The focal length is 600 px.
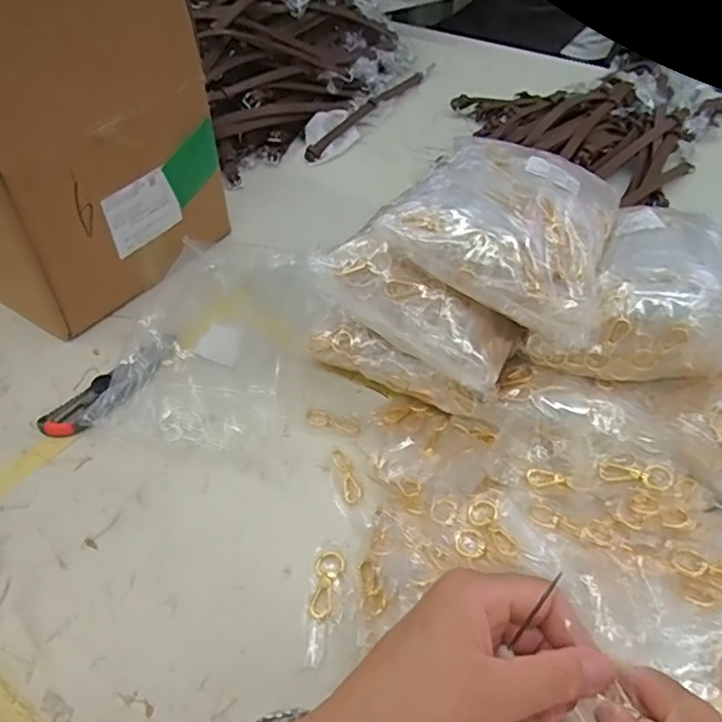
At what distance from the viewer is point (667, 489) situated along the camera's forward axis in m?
0.445

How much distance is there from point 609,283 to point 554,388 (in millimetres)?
98

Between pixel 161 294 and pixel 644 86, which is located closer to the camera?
pixel 161 294

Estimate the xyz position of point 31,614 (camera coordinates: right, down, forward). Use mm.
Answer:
(-235, 181, 430)

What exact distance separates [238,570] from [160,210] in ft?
1.306

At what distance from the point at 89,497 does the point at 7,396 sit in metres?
0.158

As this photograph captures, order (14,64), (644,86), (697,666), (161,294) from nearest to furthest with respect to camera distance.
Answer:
1. (697,666)
2. (14,64)
3. (161,294)
4. (644,86)

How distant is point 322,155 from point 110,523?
0.634 m

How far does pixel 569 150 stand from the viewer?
0.851m

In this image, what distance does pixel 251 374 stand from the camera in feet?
1.933

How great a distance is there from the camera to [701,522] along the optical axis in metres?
0.431

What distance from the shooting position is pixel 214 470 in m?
0.521

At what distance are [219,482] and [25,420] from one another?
19.7 centimetres

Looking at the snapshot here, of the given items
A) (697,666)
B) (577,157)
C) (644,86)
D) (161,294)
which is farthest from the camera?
(644,86)

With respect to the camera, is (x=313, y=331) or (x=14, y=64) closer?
(x=14, y=64)

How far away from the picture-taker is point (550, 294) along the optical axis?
0.465m

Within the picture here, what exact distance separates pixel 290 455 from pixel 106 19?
400mm

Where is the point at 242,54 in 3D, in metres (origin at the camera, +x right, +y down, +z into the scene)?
(-0.180, -0.464, 0.914)

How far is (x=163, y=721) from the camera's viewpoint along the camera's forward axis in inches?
15.14

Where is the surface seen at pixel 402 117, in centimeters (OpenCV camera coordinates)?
(6.9, -40.4, 100.1)

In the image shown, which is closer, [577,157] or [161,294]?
[161,294]

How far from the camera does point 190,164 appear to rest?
674 mm

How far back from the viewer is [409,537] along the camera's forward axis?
0.442m
